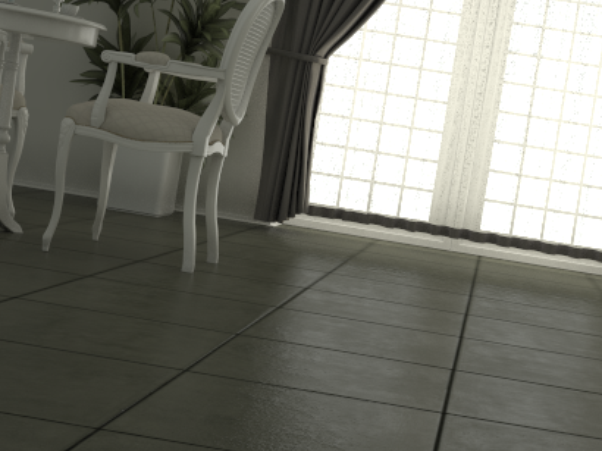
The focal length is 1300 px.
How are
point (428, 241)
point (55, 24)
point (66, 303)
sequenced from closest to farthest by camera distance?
1. point (66, 303)
2. point (55, 24)
3. point (428, 241)

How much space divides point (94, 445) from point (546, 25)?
5.09 meters

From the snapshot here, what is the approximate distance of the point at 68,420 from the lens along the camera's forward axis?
2386 mm

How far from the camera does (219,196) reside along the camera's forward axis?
7.26 meters

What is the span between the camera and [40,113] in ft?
24.3

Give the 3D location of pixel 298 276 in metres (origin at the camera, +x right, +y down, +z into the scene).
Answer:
(-0.01, 0.20, 5.04)

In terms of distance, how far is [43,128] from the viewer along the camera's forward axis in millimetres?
7393

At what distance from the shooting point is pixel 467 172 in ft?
22.8

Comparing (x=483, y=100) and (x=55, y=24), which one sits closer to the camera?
(x=55, y=24)

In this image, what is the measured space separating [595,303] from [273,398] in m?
3.17

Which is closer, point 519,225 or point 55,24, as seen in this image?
point 55,24

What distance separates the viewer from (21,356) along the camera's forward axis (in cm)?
288

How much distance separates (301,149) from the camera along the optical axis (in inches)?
270

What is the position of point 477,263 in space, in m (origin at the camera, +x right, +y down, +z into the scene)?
(0.93, 0.20, 6.79)

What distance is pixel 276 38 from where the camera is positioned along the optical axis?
699 centimetres

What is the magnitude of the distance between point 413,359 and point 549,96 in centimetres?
367

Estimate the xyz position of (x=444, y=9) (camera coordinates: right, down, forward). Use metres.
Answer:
(0.77, -1.17, 6.96)

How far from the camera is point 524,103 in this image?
22.6 feet

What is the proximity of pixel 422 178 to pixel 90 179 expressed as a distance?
1851mm

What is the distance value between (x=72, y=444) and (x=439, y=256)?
15.7 ft

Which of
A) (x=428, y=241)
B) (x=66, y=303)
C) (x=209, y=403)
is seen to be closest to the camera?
(x=209, y=403)

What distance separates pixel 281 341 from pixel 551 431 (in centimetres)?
92

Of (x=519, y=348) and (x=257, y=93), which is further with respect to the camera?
(x=257, y=93)
